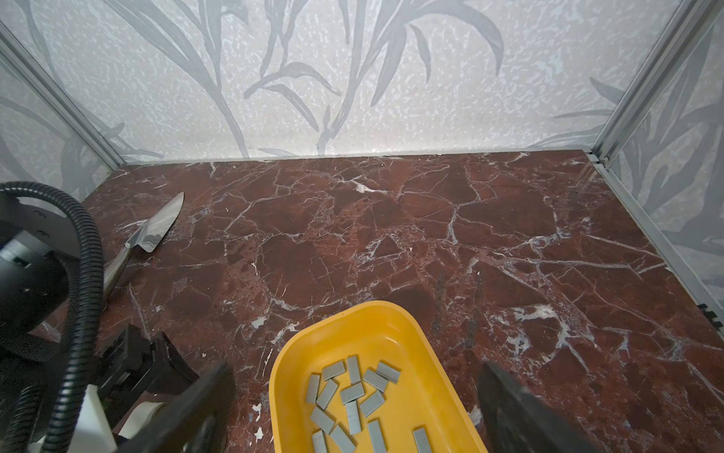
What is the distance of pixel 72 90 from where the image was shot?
0.591m

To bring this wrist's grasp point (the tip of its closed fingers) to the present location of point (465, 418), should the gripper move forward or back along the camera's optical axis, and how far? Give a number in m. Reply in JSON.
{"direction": "forward", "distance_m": 0.125}

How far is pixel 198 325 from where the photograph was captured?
0.377 meters

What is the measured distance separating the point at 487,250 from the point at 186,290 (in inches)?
19.12

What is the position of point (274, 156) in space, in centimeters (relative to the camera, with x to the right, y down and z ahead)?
(-20.3, -17.3, 66.1)

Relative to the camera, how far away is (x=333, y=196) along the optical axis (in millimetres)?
511

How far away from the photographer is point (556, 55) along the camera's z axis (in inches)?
17.42

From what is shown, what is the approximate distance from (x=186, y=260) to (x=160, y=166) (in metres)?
0.355

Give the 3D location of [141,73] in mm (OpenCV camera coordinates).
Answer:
(-452, -312, 547)

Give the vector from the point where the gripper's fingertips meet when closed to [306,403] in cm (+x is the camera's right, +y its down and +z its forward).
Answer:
(-5.2, 13.9, 20.0)

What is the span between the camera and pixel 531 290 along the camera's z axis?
0.348 meters

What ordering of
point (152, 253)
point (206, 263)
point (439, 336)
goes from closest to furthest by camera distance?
point (439, 336), point (206, 263), point (152, 253)

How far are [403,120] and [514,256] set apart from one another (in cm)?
33.9

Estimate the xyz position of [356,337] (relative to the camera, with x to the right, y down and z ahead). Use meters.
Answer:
(0.005, 0.129, 0.323)

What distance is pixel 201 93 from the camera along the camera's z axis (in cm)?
56.8

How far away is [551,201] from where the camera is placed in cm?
43.9

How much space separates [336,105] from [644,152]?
58.3cm

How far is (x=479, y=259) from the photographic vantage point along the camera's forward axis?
1.268ft

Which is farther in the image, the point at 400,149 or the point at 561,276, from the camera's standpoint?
the point at 400,149

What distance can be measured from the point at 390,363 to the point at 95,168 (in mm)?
882

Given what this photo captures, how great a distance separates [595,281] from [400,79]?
17.44 inches

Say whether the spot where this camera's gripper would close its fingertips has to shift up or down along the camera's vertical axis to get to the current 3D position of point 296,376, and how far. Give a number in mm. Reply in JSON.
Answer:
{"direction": "down", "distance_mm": 108}

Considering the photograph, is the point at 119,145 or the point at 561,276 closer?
the point at 561,276

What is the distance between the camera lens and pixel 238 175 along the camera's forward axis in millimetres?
597

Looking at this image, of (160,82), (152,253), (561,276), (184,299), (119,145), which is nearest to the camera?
(561,276)

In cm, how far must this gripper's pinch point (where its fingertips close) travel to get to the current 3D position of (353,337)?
24.0

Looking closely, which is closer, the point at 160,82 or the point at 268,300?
the point at 268,300
